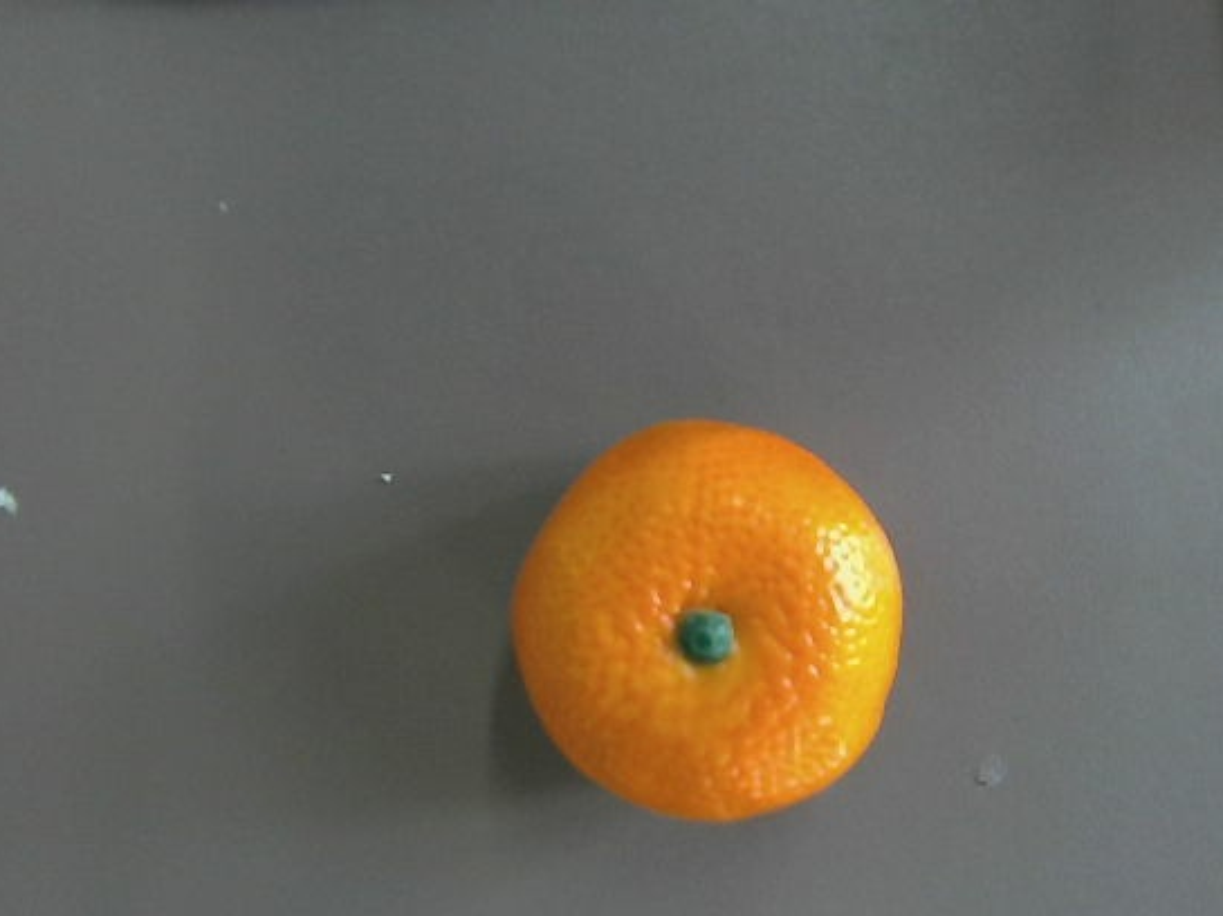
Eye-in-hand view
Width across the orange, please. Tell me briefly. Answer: Measured across, the orange comes to 6.5 centimetres.
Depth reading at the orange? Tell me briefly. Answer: In this image, the depth of the orange is roughly 16.6 centimetres.
